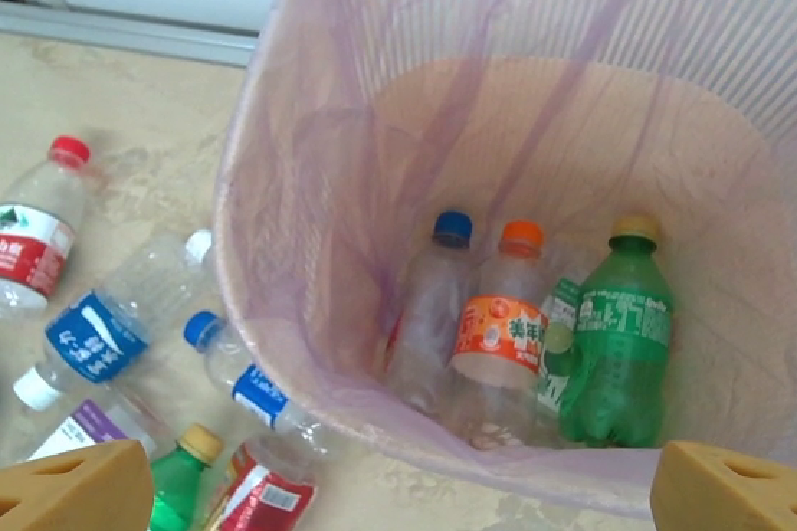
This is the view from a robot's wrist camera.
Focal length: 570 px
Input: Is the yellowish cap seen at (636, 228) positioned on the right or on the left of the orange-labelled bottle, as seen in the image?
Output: Right
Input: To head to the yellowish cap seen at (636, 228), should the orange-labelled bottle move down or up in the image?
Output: Up
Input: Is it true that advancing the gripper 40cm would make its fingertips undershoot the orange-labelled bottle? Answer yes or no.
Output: No
